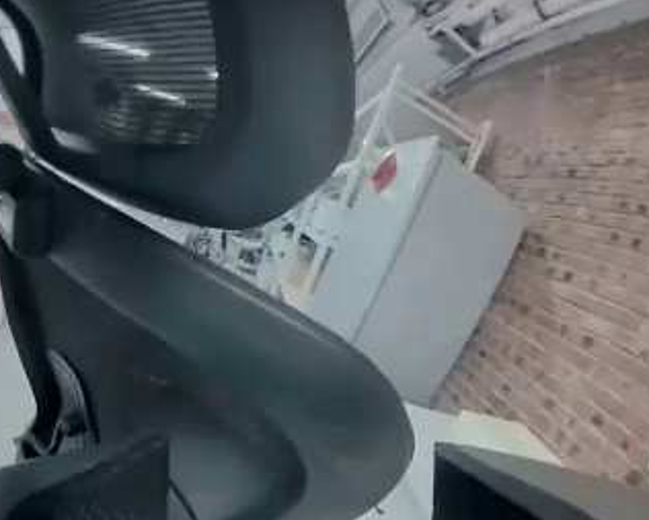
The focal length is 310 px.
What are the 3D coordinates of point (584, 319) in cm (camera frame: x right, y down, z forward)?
(87.7, 17.8, 88.0)

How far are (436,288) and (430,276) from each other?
0.203 feet

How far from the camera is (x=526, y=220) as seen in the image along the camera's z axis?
1284 mm

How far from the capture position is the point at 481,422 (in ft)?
2.726

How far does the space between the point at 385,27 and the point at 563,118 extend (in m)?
1.473

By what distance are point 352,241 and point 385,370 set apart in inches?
22.53

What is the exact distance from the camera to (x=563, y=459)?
725 millimetres

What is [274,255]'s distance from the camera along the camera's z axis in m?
3.410

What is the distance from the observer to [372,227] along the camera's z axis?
1247 millimetres

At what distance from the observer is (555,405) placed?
0.843 meters

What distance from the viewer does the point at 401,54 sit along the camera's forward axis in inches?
91.03

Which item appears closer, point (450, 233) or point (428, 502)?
point (428, 502)

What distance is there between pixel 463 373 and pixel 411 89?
142.3cm

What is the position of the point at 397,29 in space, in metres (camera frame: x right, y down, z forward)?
(0.558, -1.698, 2.041)

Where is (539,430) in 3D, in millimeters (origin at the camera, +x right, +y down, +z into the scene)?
(735, 548, 850)

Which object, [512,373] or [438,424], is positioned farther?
[512,373]

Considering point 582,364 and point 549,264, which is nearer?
point 582,364

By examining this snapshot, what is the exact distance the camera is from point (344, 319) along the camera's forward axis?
1221mm

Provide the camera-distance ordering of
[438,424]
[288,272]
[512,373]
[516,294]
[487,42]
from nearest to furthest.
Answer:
[438,424]
[512,373]
[516,294]
[487,42]
[288,272]

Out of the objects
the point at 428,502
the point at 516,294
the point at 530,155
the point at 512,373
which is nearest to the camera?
the point at 428,502

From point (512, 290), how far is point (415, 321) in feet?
1.506

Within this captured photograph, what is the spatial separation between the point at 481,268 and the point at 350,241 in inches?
22.36

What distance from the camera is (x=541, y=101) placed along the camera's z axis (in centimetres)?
139.7
